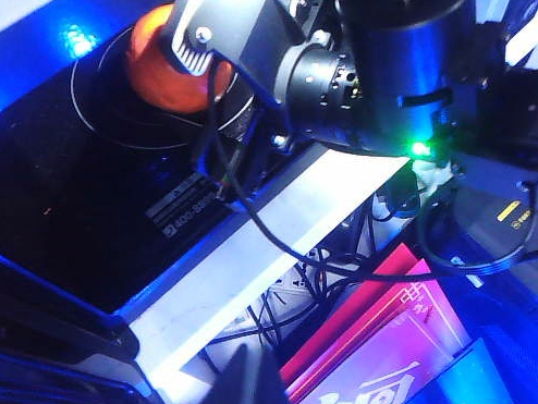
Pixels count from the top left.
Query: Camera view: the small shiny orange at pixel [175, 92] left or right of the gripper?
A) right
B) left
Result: B
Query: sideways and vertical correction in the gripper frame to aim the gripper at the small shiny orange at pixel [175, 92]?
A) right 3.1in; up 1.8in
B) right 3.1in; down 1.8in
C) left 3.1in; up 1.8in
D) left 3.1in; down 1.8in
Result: D
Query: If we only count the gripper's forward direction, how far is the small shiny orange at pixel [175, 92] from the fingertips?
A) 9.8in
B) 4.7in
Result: A
